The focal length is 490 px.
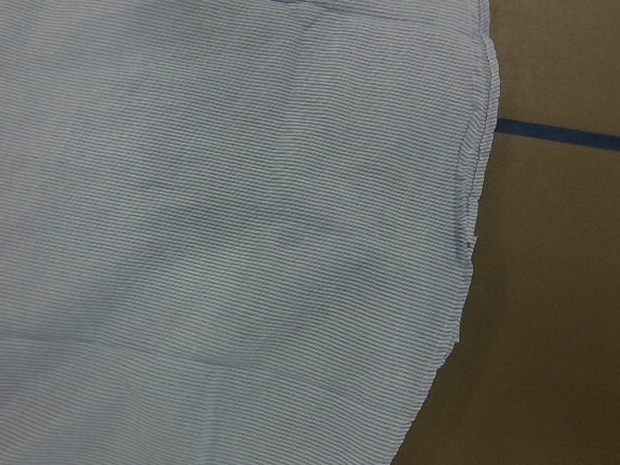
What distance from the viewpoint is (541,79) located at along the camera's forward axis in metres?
0.332

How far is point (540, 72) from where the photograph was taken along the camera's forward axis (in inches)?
13.07

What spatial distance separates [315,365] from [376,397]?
1.72 inches

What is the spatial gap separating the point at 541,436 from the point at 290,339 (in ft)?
0.556

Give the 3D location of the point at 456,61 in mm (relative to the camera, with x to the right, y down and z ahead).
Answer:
(99, -115, 330)

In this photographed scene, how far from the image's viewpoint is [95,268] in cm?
33.5

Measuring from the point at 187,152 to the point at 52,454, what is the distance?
21.9cm

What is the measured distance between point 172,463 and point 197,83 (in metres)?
0.256

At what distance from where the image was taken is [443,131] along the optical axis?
0.324 metres

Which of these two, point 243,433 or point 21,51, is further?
point 21,51

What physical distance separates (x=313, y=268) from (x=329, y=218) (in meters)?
0.035

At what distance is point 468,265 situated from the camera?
0.316 metres

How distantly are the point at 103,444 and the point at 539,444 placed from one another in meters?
0.280

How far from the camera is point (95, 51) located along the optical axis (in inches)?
14.06

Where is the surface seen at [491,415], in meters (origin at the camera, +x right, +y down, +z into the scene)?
(0.116, 0.116, 0.312)

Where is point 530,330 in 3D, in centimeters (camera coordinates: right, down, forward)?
(14.2, 6.3, 31.6)

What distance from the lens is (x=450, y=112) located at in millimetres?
324

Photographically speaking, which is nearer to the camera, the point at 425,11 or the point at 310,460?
the point at 310,460

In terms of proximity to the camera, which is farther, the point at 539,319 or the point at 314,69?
the point at 314,69

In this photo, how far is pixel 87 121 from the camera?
13.80 inches

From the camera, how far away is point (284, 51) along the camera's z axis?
34.5cm
